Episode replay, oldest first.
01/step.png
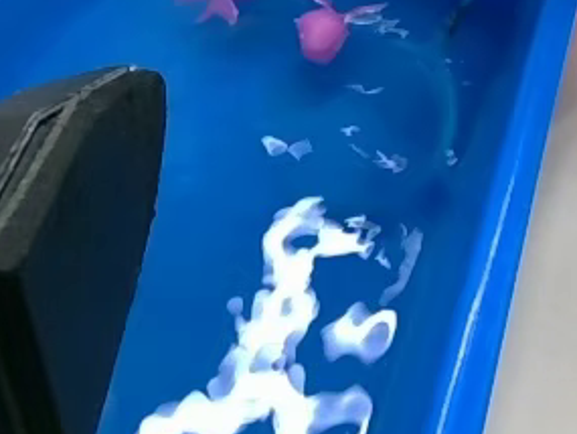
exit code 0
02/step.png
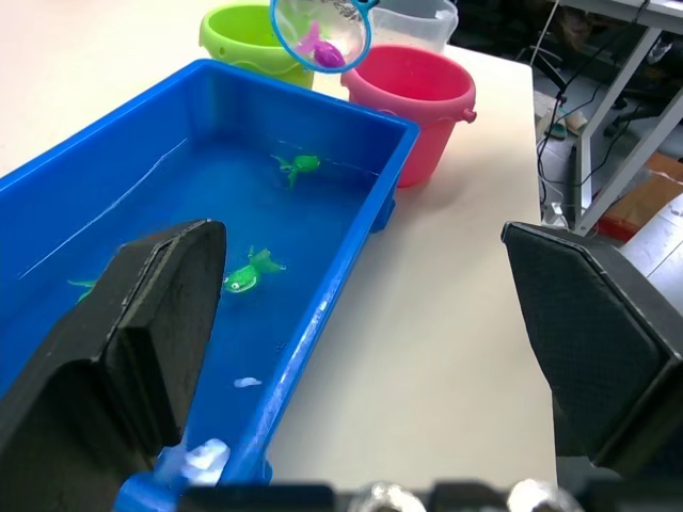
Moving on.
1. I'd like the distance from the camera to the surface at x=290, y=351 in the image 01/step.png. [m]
That's 0.188 m.
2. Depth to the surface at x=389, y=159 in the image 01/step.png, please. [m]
About 0.233 m.
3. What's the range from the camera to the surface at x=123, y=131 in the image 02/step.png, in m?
Roughly 0.252 m.
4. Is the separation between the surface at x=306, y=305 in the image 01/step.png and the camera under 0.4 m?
yes
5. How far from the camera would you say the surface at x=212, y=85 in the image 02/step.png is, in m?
Its depth is about 0.319 m.
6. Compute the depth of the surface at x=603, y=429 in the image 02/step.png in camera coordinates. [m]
The surface at x=603, y=429 in the image 02/step.png sits about 0.066 m away.
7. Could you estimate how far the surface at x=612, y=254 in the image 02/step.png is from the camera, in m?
The depth is 0.070 m.
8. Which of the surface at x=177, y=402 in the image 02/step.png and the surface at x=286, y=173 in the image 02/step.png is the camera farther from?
The surface at x=286, y=173 in the image 02/step.png is farther.
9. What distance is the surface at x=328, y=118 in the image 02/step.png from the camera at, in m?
0.302 m.
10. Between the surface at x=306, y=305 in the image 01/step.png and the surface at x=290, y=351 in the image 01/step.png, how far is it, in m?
Approximately 0.013 m.
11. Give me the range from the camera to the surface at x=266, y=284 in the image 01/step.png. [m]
Close to 0.199 m.
